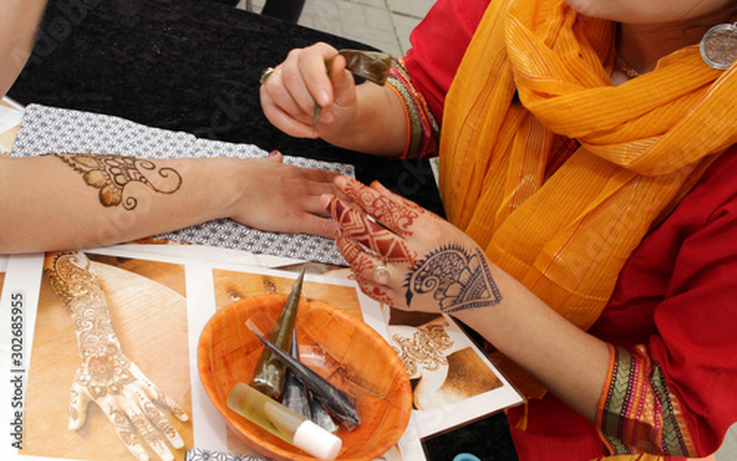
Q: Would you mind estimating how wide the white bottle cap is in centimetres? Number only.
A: 2.2
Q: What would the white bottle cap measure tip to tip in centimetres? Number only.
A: 3.7
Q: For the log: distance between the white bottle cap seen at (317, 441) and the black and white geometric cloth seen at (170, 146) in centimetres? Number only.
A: 42.4
